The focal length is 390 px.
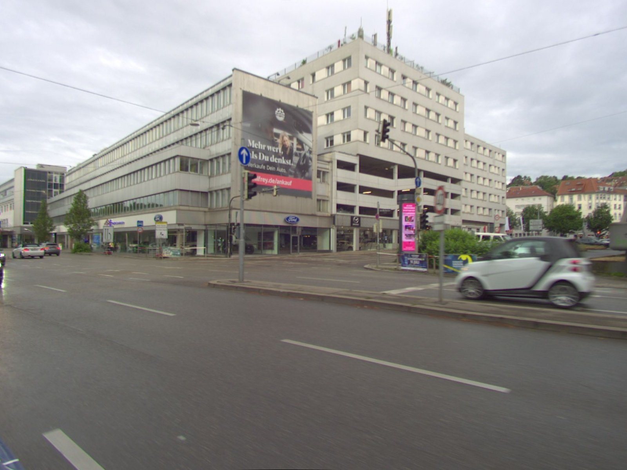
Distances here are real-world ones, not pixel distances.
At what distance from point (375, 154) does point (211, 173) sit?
23.3 metres

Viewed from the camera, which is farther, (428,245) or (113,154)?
(113,154)

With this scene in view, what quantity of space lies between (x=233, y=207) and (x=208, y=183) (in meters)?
6.15

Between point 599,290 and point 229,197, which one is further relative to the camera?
point 229,197

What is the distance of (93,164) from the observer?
77.1 m

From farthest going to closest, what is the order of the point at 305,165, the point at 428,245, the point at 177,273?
the point at 305,165 → the point at 428,245 → the point at 177,273

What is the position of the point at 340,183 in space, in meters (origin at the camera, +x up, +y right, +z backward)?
(6.39, 3.39, -49.83)

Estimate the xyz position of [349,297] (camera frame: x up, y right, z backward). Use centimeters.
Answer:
(-140, 81, -909)

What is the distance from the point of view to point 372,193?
6453 centimetres

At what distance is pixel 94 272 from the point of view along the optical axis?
19236 mm

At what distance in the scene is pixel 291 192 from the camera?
44.2 metres

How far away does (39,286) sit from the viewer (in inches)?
507

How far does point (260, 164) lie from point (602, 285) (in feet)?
118

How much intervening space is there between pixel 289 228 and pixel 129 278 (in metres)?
28.5

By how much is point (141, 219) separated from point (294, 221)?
19.5 metres

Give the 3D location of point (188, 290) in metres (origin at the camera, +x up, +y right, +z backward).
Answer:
(-1.64, -3.78, -11.57)

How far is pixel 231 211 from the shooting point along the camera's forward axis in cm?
3884

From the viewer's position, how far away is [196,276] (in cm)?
1664

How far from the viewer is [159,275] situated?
17.3 meters

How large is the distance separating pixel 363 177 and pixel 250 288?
4362 centimetres

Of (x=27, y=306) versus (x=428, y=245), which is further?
(x=428, y=245)

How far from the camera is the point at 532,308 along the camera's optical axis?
25.2 feet

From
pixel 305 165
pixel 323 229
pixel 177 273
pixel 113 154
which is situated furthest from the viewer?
pixel 113 154
